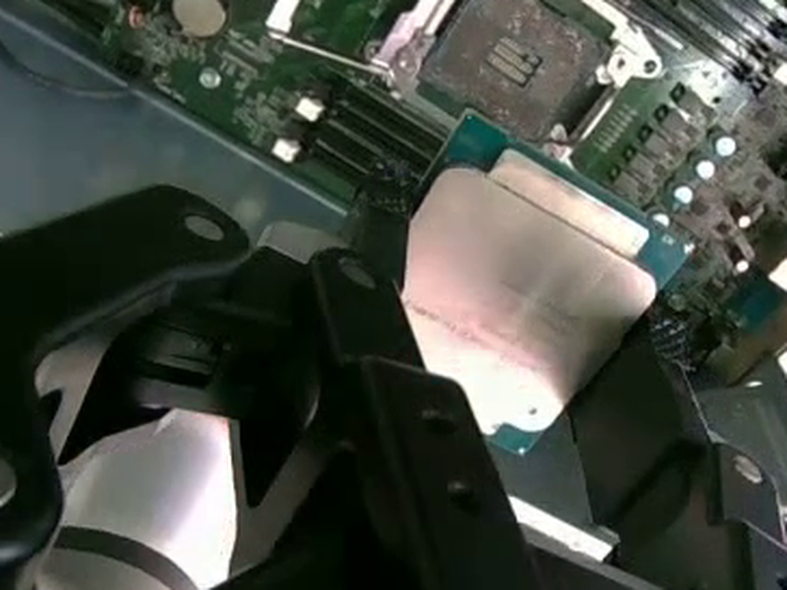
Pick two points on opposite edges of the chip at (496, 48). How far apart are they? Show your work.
Actual size ≈ 6.1 cm
Endpoints: (451, 19), (578, 101)
Size in the image = √((578 − 451)² + (101 − 19)²) = 151 px
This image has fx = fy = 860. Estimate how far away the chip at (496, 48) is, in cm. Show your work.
Depth = focal length × actual size ÷ size in the image = 860 × 6.1 ÷ 151 = 34.7 cm
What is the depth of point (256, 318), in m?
0.103
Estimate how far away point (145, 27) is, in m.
0.339
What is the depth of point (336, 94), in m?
0.349
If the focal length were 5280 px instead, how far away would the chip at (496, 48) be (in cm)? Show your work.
Depth = focal length × actual size ÷ size in the image = 5280 × 6.1 ÷ 151 = 213.3 cm
